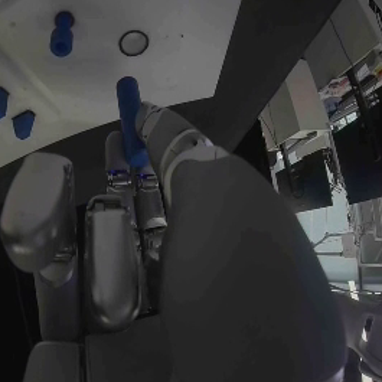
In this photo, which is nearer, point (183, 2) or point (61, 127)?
point (183, 2)

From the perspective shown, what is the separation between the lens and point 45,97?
5.31 inches

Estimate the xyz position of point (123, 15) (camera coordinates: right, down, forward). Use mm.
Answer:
(-43, -92, 102)

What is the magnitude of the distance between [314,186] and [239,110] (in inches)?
59.15

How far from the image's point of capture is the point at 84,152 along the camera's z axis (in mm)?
271

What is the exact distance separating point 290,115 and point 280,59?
1.437 metres

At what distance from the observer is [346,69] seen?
701 millimetres

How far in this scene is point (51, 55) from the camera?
103 mm

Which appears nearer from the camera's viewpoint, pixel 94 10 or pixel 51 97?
pixel 94 10

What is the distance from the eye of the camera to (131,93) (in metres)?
0.140

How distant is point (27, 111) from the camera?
0.445 feet

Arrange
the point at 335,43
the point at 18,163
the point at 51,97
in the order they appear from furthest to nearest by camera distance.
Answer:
the point at 335,43 → the point at 18,163 → the point at 51,97

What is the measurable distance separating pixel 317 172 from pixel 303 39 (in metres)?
1.559

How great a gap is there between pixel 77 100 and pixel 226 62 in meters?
0.154

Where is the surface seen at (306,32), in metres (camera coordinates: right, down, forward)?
(0.123, -0.135, 0.160)

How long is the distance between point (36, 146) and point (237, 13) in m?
0.253

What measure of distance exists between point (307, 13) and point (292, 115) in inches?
58.34

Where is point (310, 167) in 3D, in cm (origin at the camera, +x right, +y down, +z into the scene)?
(103.4, -16.5, 149.8)

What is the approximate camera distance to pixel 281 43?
17.4 centimetres

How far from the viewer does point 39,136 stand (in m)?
0.182

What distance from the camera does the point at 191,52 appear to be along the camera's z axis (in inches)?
6.25

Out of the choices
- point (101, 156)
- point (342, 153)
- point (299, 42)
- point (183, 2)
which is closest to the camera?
point (183, 2)

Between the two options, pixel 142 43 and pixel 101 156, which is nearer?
pixel 142 43
